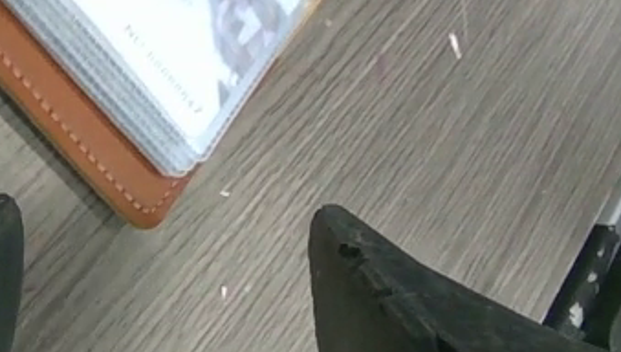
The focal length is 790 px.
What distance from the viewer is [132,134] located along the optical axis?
0.530ft

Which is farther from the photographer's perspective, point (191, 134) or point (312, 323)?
point (312, 323)

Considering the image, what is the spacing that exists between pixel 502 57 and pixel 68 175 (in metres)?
0.16

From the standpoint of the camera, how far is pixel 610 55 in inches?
12.42

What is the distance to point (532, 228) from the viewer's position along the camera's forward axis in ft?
0.92

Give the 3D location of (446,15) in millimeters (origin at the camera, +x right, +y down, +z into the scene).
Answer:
(40, -49, 249)

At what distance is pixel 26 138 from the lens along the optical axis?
0.510ft

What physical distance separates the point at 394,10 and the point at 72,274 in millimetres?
122

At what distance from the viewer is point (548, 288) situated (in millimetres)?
287

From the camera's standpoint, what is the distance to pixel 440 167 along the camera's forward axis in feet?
0.81

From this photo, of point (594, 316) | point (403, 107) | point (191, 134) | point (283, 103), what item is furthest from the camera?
point (594, 316)

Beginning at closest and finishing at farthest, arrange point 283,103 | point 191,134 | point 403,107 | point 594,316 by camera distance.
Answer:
point 191,134
point 283,103
point 403,107
point 594,316

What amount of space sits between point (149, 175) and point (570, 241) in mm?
180

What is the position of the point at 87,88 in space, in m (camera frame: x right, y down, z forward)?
(-0.045, -0.018, 0.155)

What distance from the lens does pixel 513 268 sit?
0.27 m

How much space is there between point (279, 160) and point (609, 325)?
15.3 cm

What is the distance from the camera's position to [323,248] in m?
0.13

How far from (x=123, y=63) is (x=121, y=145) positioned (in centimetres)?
1.7

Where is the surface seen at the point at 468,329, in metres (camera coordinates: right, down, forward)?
(0.016, 0.016, 0.089)

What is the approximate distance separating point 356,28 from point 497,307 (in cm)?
13.6

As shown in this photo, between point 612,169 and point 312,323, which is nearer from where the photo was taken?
point 312,323

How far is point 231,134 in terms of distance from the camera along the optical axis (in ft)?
0.63
